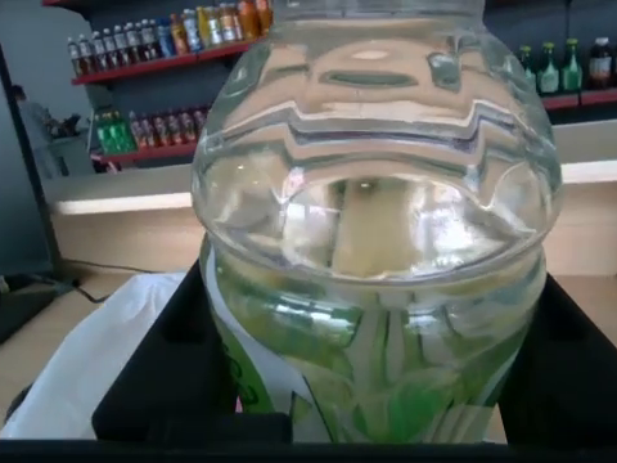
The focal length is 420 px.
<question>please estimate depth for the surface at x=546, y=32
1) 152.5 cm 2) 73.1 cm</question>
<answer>1)</answer>
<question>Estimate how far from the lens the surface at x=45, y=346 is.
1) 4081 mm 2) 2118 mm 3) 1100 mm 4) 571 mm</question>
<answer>4)</answer>
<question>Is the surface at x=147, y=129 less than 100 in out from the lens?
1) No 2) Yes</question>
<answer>2)</answer>
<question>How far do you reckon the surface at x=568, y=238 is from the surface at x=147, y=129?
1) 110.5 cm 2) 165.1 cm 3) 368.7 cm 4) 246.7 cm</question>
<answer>2)</answer>
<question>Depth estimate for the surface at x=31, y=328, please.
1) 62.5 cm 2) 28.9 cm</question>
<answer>1)</answer>
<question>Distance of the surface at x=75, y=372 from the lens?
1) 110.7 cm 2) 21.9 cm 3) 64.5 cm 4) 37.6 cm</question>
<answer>4)</answer>
